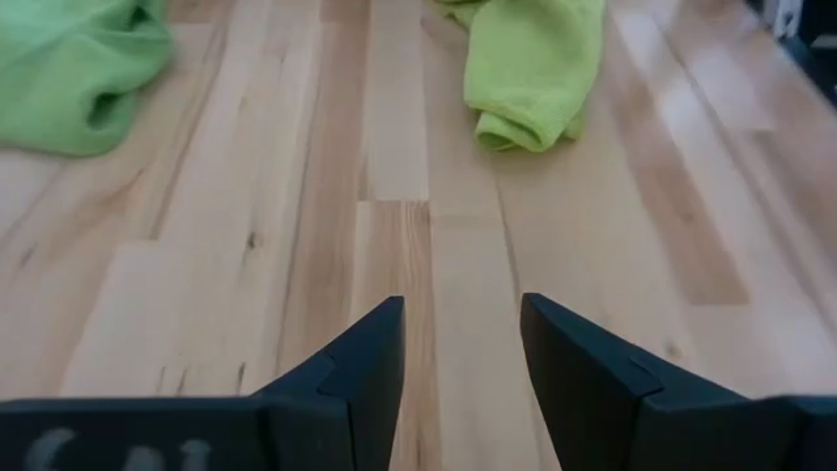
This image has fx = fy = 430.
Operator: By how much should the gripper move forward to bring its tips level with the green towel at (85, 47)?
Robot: 20.0 cm
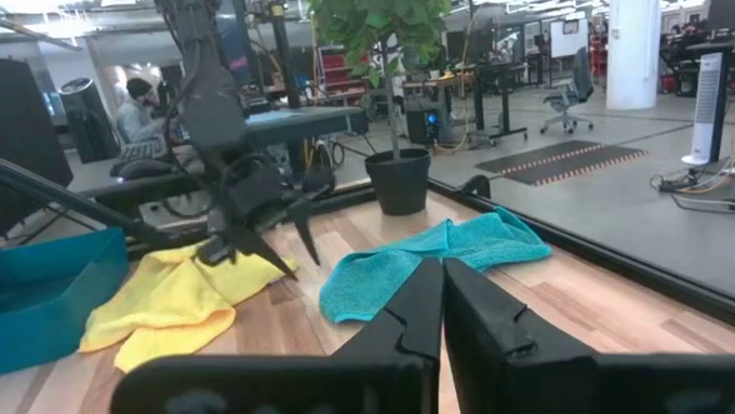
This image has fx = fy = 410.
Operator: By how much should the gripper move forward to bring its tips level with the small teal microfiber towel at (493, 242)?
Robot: 39.1 cm
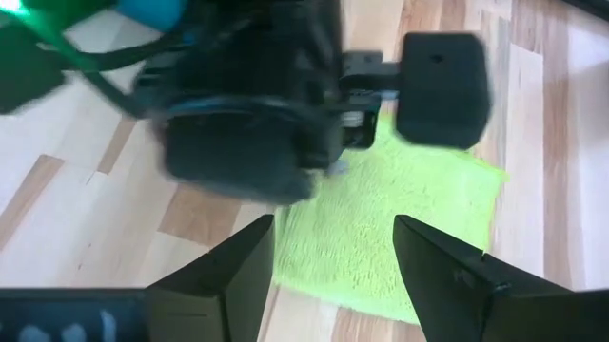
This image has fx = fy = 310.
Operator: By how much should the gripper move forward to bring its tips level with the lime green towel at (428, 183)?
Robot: 14.7 cm
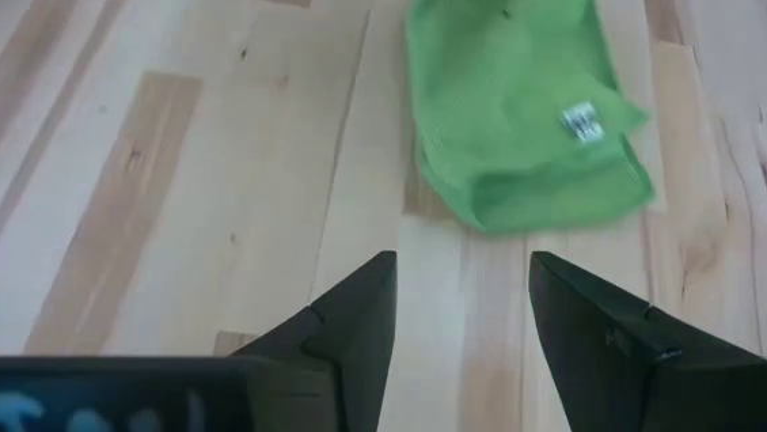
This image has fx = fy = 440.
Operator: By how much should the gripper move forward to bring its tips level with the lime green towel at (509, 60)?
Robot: 20.4 cm
